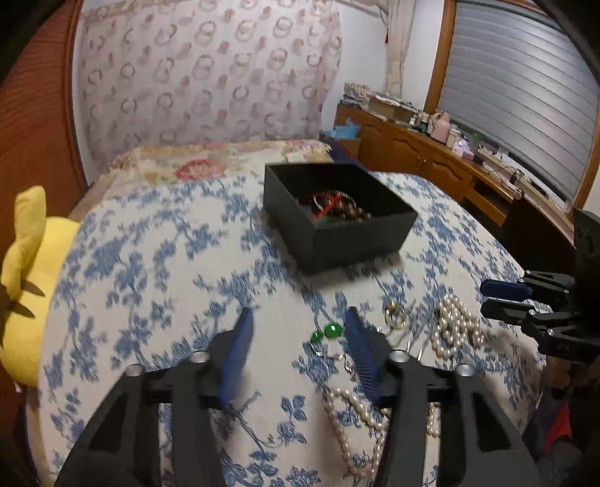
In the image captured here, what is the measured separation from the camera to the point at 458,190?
1.127 meters

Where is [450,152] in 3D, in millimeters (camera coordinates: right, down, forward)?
(983, -667, 1160)

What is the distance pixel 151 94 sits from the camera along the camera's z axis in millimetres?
1218

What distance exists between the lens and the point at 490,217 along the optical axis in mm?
958

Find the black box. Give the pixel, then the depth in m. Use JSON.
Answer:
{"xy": [338, 214], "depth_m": 0.267}

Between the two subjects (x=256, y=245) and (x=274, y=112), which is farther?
(x=274, y=112)

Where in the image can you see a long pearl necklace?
(349,423)

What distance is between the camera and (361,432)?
0.117 metres

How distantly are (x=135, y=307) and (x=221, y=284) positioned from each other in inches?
3.25

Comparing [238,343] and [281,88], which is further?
[281,88]

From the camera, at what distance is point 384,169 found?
1.661 m

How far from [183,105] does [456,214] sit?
200.6 cm

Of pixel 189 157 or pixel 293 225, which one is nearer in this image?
pixel 293 225

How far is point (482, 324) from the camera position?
0.191m

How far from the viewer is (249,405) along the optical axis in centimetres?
12.4

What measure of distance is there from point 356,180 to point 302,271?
0.530ft

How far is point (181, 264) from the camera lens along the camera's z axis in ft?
0.655

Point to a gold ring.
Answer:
[395,315]

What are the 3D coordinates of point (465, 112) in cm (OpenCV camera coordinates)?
(132.6, -113.4, 121.3)

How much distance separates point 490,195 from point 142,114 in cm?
257.7
